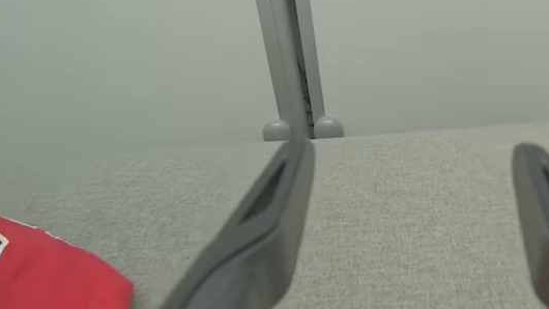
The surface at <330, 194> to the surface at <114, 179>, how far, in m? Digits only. 0.164
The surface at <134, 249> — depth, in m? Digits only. 0.314
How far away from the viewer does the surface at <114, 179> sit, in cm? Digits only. 40.5
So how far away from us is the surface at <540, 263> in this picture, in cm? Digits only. 7.7
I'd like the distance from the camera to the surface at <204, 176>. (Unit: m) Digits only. 0.384
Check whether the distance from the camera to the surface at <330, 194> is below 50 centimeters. yes
